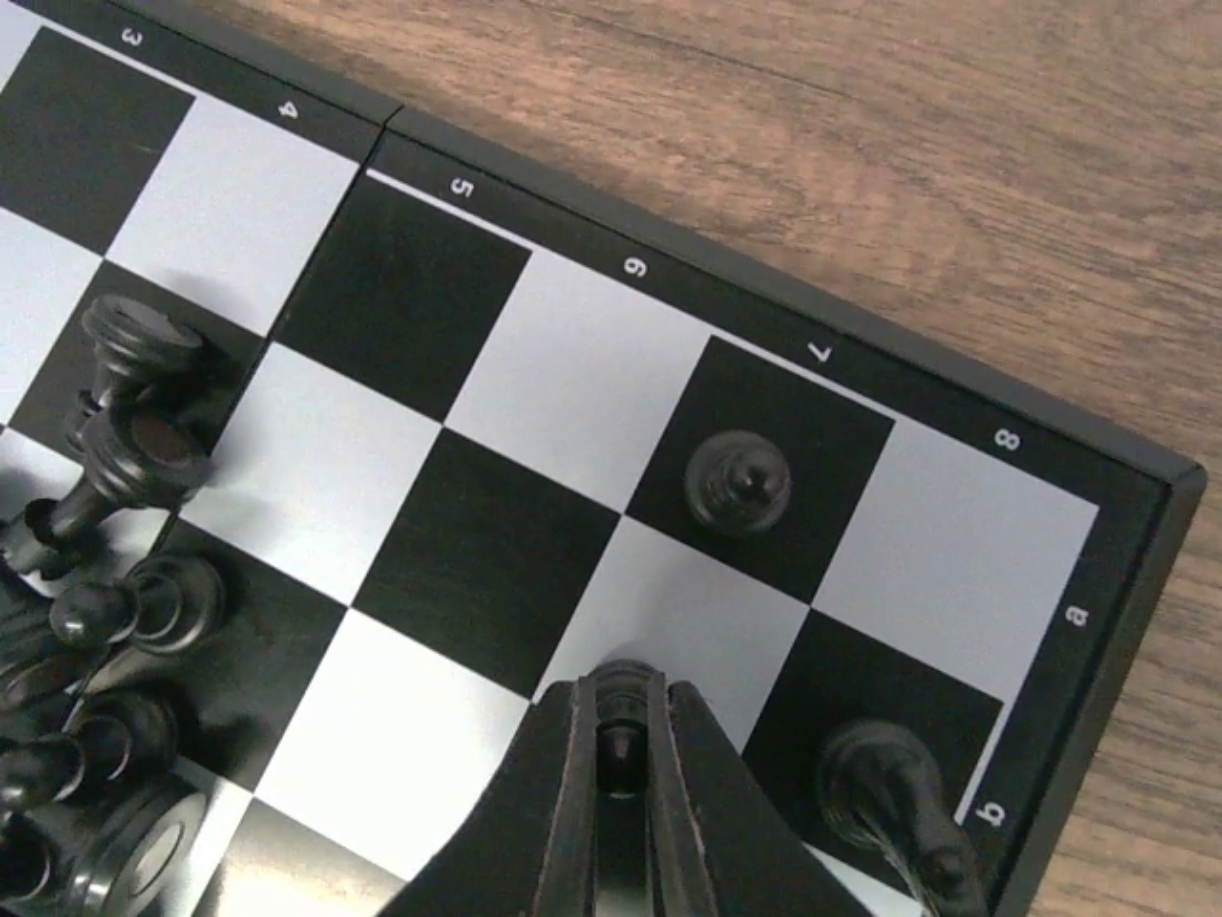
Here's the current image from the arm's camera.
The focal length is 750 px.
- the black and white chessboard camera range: 12 centimetres
